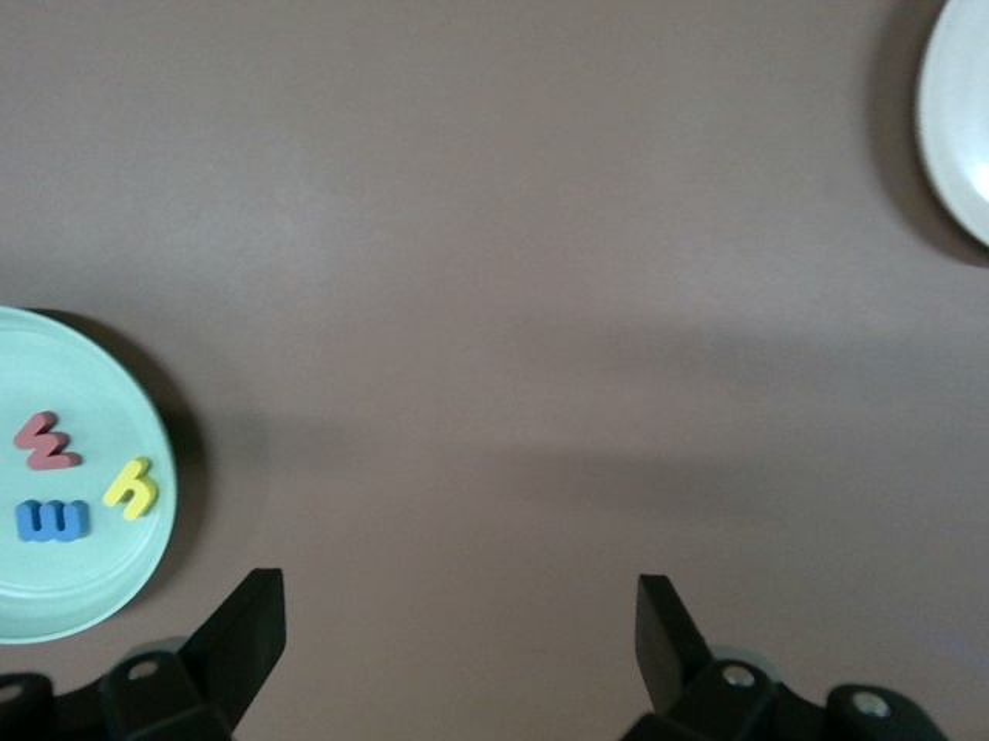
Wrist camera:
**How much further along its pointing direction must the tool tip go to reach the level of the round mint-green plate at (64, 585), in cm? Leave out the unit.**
19.3

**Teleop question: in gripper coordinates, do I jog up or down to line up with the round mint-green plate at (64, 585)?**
down

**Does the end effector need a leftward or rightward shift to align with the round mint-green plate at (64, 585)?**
left

